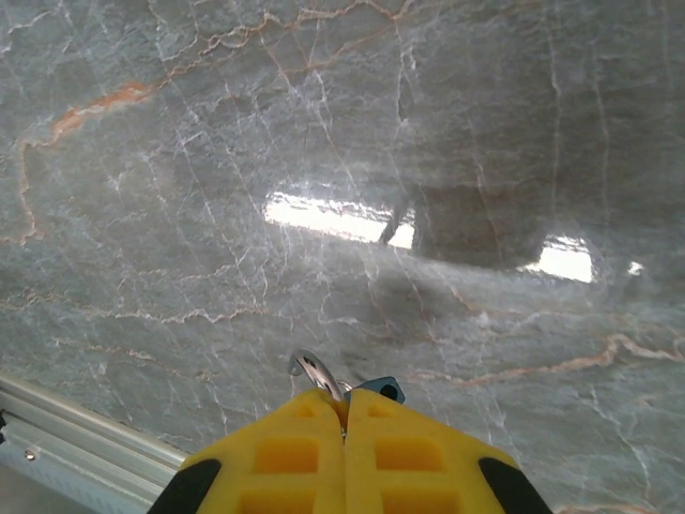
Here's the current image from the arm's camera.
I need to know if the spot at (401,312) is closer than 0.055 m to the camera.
No.

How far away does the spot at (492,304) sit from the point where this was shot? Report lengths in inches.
~4.6 in.

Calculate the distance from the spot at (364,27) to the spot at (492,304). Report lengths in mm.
~80 mm.

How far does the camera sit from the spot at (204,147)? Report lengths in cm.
~13.0 cm.

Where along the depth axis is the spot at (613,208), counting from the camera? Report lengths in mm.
~95 mm.

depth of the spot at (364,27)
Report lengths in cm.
~9.7 cm.

